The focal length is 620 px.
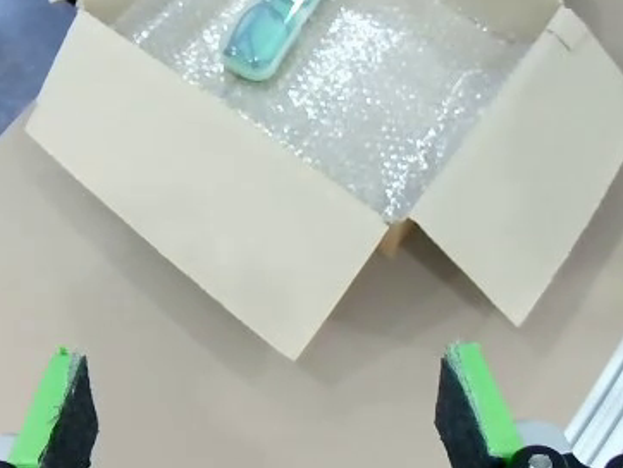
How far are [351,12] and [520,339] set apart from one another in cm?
35.1

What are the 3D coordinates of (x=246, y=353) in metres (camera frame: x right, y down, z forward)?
(-0.052, 0.099, 0.509)

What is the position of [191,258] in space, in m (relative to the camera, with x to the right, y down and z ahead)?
(-0.093, 0.020, 0.483)

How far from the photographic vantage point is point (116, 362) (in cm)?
51.0

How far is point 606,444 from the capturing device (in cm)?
59.7

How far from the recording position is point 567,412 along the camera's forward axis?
48.1 cm

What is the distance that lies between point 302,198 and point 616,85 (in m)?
0.299

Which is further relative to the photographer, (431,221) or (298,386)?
(298,386)

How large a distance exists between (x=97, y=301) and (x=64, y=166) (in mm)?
125

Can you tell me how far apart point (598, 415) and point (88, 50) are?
626 millimetres

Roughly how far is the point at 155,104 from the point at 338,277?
0.204 meters

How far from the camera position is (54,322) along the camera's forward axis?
1.715 ft

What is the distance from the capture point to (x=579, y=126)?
0.480 metres

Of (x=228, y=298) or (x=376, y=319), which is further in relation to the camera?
(x=376, y=319)

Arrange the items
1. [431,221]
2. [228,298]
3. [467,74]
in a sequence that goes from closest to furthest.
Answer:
[431,221] < [228,298] < [467,74]

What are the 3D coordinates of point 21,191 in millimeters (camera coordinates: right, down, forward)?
(-282, -39, 564)

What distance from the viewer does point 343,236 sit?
0.442 metres

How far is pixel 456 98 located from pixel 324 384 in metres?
0.284

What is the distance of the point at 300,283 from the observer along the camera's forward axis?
1.494ft

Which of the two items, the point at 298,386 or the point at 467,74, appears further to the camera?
the point at 467,74

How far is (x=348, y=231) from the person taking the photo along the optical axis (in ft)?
1.444

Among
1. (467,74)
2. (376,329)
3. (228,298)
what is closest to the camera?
(228,298)

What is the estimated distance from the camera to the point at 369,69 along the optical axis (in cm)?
57.8
